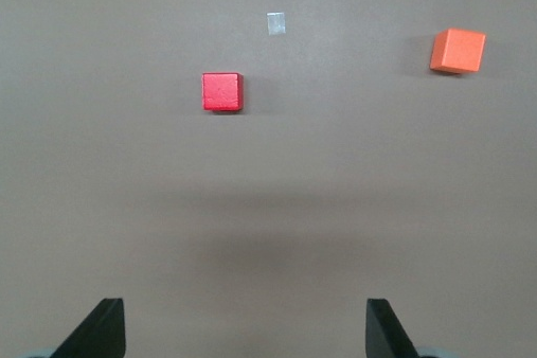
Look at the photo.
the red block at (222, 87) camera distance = 545 mm
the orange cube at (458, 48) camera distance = 525 mm
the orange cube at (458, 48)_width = 62 mm
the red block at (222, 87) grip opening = 54 mm
